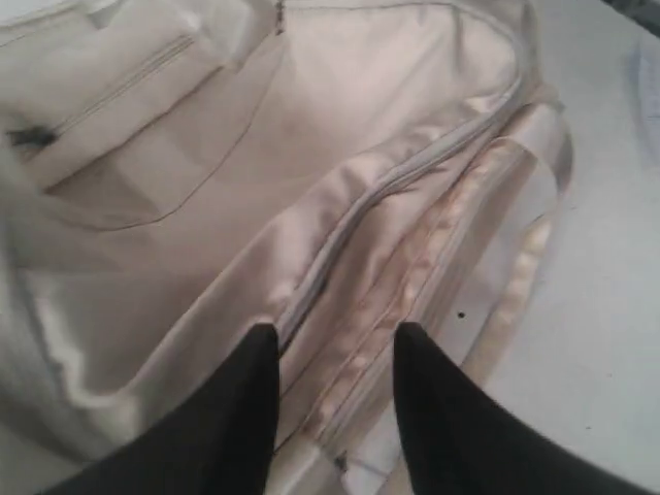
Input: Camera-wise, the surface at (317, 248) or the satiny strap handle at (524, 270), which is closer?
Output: The surface at (317, 248) is in front.
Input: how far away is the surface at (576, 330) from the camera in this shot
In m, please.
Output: Roughly 0.383 m from the viewpoint.
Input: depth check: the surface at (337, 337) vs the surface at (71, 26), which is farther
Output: The surface at (71, 26) is deeper.
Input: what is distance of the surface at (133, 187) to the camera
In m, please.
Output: Depth: 0.375 m.
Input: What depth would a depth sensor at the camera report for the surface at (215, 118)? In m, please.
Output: Close to 0.404 m.
